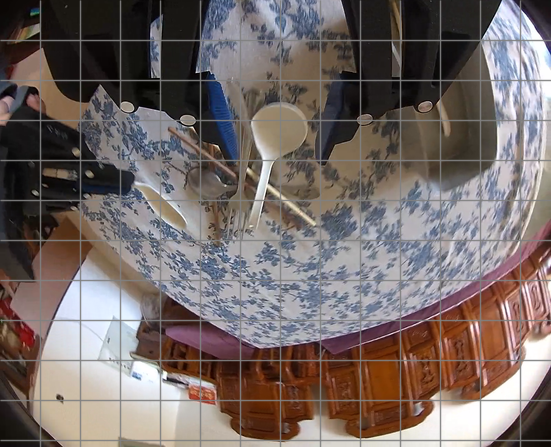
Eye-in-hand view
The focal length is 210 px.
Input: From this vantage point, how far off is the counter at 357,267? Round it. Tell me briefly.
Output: That's 34 centimeters.
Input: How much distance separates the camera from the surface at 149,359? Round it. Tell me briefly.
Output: Roughly 103 centimeters.
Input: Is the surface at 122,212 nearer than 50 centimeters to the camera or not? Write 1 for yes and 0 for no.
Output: 1
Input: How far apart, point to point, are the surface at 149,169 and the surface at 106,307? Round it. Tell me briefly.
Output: roughly 167 centimeters
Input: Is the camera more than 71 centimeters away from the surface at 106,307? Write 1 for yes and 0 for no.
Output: 1
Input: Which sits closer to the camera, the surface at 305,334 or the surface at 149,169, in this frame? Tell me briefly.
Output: I'd say the surface at 149,169.
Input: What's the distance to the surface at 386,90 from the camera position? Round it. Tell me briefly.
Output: That's 6 centimeters.
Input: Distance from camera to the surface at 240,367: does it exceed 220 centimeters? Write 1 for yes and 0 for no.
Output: 0
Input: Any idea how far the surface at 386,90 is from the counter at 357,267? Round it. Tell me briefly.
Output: About 33 centimeters, straight-line.
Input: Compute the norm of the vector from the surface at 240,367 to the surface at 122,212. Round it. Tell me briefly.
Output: Around 141 centimeters.
